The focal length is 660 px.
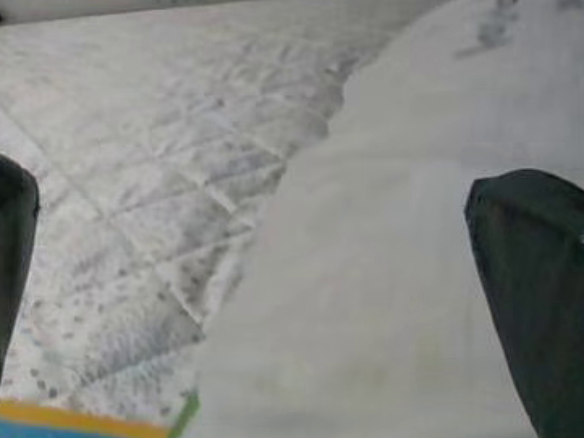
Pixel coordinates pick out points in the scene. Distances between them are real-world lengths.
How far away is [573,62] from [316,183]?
130 mm

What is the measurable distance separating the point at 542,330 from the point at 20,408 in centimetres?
38.1

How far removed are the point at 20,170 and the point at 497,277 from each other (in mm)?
72

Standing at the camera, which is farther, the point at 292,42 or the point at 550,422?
the point at 292,42

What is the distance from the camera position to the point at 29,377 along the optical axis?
42.6 centimetres

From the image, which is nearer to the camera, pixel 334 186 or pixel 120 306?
pixel 334 186

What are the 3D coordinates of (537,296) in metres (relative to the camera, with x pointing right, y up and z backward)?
(0.030, -0.009, -0.089)

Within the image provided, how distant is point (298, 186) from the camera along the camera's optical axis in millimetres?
364

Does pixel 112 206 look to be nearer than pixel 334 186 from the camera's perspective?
No

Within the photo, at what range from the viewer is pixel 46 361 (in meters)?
0.437

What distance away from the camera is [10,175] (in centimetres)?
9.2

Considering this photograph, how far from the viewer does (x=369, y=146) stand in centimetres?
33.4

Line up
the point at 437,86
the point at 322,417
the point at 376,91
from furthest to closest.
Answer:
the point at 376,91 → the point at 437,86 → the point at 322,417

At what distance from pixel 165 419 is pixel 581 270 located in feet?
1.142

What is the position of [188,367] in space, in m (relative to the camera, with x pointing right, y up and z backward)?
(-0.067, -0.095, -0.428)

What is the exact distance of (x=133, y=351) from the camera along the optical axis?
44.1 centimetres

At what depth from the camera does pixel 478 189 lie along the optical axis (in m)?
0.106

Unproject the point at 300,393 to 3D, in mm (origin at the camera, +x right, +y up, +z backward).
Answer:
(2, -55, -219)

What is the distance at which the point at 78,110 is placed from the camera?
877 millimetres

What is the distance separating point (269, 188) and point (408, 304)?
415 mm

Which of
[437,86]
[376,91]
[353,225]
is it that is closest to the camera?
[353,225]

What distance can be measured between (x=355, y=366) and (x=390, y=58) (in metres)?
0.312

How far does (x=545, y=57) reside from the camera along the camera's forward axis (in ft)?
1.083
